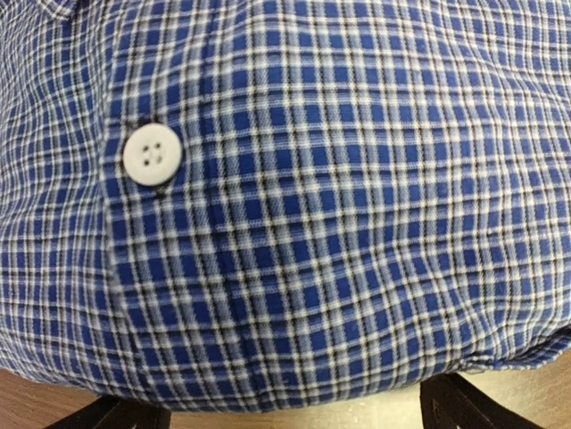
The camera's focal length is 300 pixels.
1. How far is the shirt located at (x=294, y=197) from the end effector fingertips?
About 6.4 centimetres
